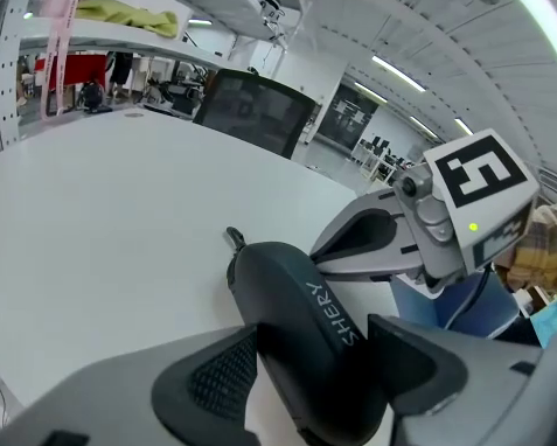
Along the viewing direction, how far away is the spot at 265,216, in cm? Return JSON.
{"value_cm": 26.1}

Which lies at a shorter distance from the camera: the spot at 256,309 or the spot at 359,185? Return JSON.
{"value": "spot at 256,309"}

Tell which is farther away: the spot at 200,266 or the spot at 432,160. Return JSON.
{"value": "spot at 200,266"}

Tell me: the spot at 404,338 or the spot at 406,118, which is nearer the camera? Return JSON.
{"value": "spot at 404,338"}

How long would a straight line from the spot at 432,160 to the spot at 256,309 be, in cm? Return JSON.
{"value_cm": 18.2}

